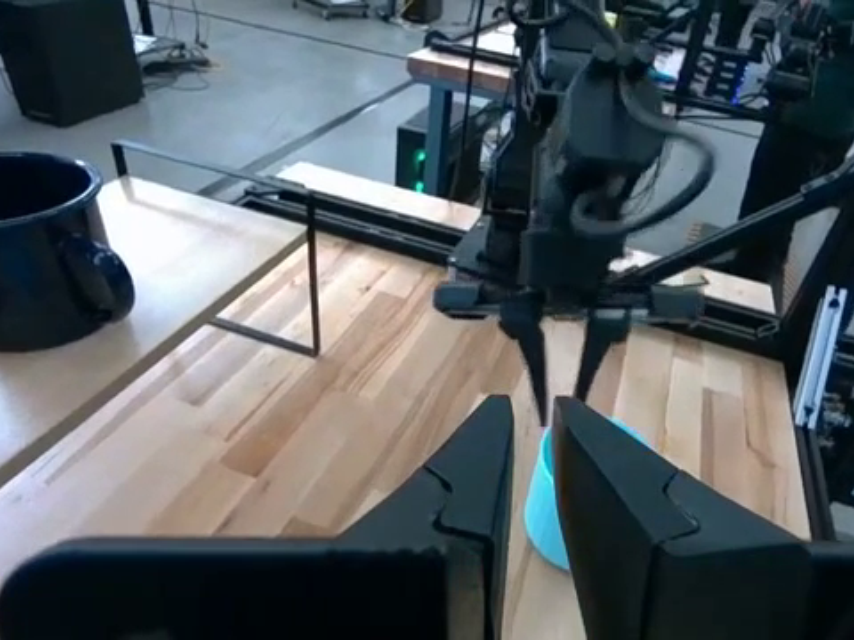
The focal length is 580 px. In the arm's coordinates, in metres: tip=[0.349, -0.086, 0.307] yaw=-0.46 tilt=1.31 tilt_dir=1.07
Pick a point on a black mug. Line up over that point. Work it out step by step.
Black mug: at (27, 272)
Where the gripper would land: below the picture
Error right in the picture ≈ -0.256 m
Error up in the picture ≈ 0.201 m
Picture right, in the arm's axes = (cos(yaw), sin(yaw)) = (cos(-0.46), sin(-0.46)) = (0.896, -0.444)
Picture up, in the arm's axes = (-sin(yaw), cos(yaw)) = (0.444, 0.896)
Move = error right · picture right + error up · picture up = -0.256 · (0.896, -0.444) + 0.201 · (0.444, 0.896) = (-0.140, 0.294) m
Target = tip + move = (0.349, -0.086) + (-0.140, 0.294) = (0.209, 0.208) m
Length of the move = √((-0.140)² + 0.294²) = 0.326 m
Lined up before moving (within 0.02 m)? 0.326 ≥ 0.02, so no
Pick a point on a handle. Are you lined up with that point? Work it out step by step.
Handle: at (102, 283)
Where the gripper would land: below the picture
Error right in the picture ≈ -0.222 m
Error up in the picture ≈ 0.211 m
Picture right, in the arm's axes = (cos(yaw), sin(yaw)) = (cos(-0.46), sin(-0.46)) = (0.896, -0.444)
Picture up, in the arm's axes = (-sin(yaw), cos(yaw)) = (0.444, 0.896)
Move = error right · picture right + error up · picture up = -0.222 · (0.896, -0.444) + 0.211 · (0.444, 0.896) = (-0.105, 0.288) m
Target = tip + move = (0.349, -0.086) + (-0.105, 0.288) = (0.244, 0.202) m
Length of the move = √((-0.105)² + 0.288²) = 0.307 m
Lined up (within 0.02 m)? 0.307 ≥ 0.02, so no
